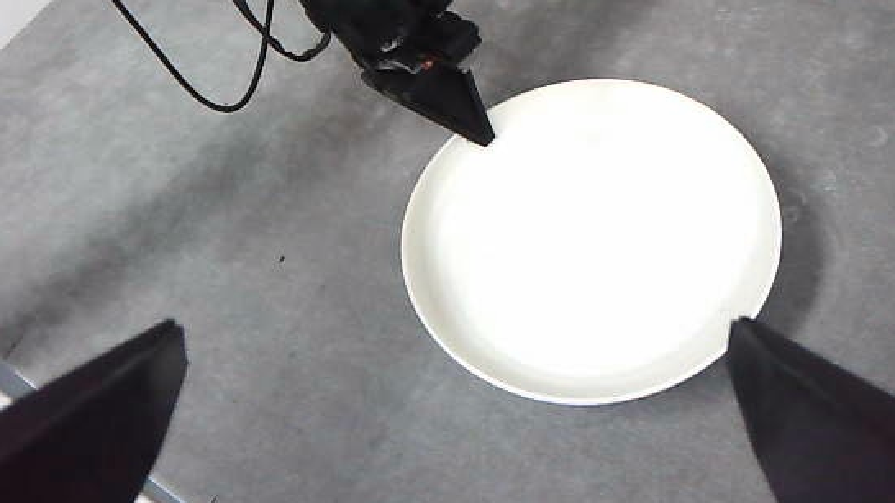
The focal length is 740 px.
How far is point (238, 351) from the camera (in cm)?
47.4
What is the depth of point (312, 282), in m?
0.488
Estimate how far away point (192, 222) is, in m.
0.552
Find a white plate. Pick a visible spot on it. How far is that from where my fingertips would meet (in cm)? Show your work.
Where the fingertips would meet: pixel (461, 342), depth ≈ 12.3 cm
White plate: pixel (586, 253), depth ≈ 43.9 cm
Ahead = object depth − fingertip depth = 43.9 − 12.3 = 31.6 cm
Right of the fingertips ≈ 7.6 cm
Down from the fingertips ≈ 2.3 cm
Distance = √(ahead² + right² + down²) = √(31.6² + 7.6² + 2.3²) = 32.6 cm
